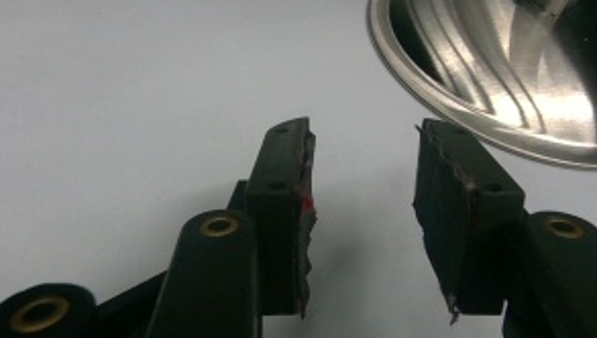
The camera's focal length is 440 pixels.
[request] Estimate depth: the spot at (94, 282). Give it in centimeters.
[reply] 11.6 centimeters
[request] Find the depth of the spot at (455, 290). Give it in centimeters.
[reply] 7.8 centimeters
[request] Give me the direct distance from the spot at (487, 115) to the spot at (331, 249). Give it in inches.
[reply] 3.1 inches
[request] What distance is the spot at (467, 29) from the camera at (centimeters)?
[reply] 18.1 centimeters
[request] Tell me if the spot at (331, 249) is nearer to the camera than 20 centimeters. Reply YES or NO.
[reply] YES
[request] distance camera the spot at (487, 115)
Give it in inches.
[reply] 6.2 inches
